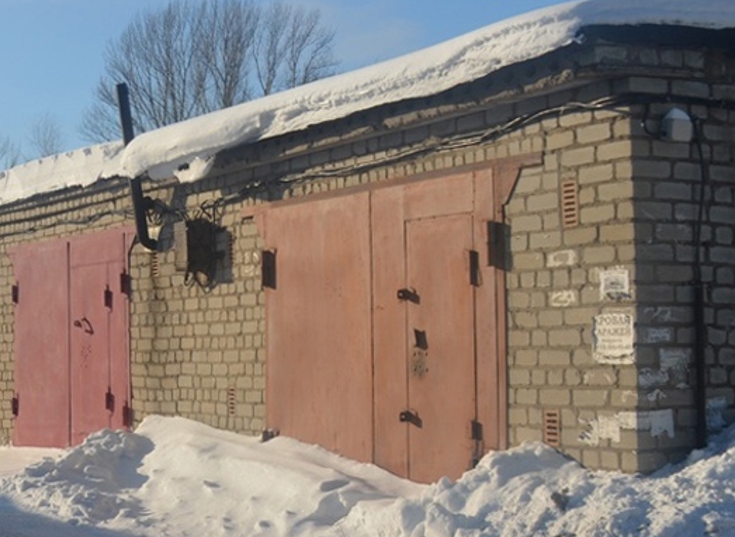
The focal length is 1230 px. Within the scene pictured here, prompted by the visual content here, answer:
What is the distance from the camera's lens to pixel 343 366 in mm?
11255

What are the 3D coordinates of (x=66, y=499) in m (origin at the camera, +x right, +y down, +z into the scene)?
(-2.79, 2.15, 11.42)

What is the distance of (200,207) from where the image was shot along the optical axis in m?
13.5

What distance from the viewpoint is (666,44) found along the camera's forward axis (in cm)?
879

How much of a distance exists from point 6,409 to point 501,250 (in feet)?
32.8

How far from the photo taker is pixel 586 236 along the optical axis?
353 inches

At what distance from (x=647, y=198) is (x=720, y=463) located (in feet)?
6.25

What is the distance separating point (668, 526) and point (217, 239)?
6871 mm

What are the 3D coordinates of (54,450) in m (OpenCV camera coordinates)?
(-3.98, 2.31, 15.65)

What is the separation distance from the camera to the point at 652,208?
8.70 m

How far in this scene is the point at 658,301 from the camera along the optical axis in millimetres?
8672

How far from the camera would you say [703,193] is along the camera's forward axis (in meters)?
8.88

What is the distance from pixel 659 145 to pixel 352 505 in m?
3.73

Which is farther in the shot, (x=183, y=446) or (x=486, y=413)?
(x=183, y=446)

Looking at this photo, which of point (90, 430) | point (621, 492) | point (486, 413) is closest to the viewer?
point (621, 492)

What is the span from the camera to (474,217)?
9.83 metres

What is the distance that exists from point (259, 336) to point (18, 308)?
5.72 meters

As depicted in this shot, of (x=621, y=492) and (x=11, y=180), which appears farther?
(x=11, y=180)

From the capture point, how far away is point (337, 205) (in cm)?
1139

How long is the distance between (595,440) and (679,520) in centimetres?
123

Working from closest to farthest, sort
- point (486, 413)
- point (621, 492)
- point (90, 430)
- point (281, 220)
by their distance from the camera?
point (621, 492) < point (486, 413) < point (281, 220) < point (90, 430)

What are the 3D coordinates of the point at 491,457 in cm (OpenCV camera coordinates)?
(91, 139, 900)

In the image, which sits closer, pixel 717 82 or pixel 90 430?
pixel 717 82
